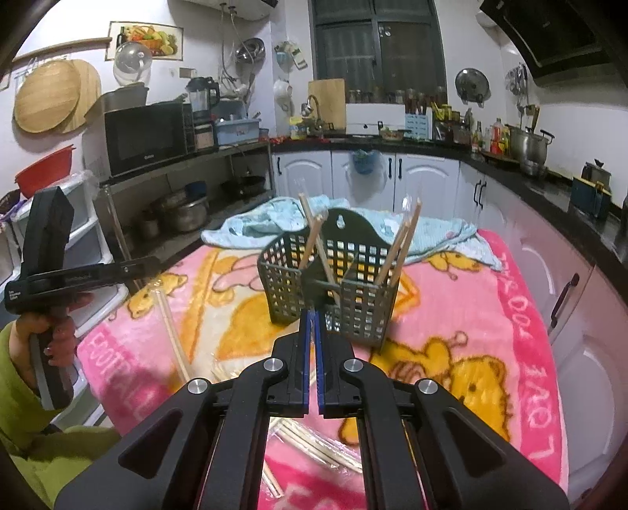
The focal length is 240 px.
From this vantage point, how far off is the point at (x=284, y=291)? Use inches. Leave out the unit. 12.3
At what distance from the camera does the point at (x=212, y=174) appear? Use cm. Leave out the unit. 153.6
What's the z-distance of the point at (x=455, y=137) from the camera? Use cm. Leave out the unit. 141.0
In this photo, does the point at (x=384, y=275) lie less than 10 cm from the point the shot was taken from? No
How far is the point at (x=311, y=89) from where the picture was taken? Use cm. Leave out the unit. 168.0
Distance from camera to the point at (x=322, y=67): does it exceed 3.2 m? No
